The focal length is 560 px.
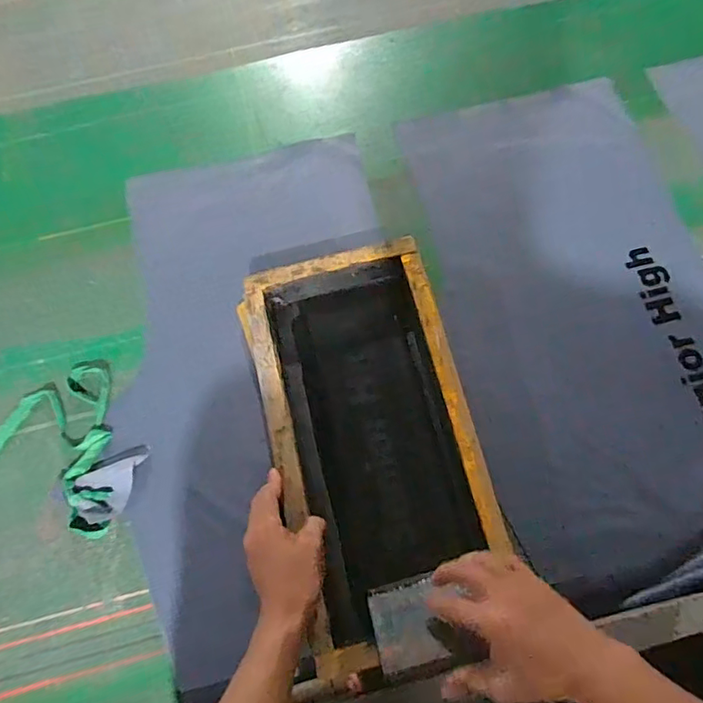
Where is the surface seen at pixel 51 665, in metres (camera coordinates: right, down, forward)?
(-0.313, 0.329, 0.572)

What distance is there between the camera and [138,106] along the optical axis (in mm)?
895

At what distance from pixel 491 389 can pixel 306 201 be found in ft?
1.167

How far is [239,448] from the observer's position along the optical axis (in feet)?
2.129

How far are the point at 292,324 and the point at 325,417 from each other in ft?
0.433

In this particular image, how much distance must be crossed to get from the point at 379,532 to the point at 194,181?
20.84 inches

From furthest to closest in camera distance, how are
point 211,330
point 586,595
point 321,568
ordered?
point 211,330 → point 586,595 → point 321,568

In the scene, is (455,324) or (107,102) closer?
(455,324)

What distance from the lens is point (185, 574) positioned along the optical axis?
59.2 centimetres

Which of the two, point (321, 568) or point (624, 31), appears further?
point (624, 31)

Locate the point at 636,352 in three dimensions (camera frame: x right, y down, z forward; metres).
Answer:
(0.348, 0.002, 0.667)

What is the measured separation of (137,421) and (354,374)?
0.258 meters

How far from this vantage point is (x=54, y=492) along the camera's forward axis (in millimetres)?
624

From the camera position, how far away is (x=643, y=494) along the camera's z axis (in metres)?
0.601

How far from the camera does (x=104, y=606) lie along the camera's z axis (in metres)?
0.585

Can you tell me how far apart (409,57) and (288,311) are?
475 millimetres

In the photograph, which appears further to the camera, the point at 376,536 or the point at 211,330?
the point at 211,330

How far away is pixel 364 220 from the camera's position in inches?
30.36

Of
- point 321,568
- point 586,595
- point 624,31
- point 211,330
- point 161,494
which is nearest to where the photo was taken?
point 321,568

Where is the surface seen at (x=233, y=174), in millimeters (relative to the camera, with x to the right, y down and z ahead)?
(-161, -241, 801)

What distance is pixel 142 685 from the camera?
545 millimetres

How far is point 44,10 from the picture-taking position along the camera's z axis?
1.017 m

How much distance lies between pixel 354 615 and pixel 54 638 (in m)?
0.323
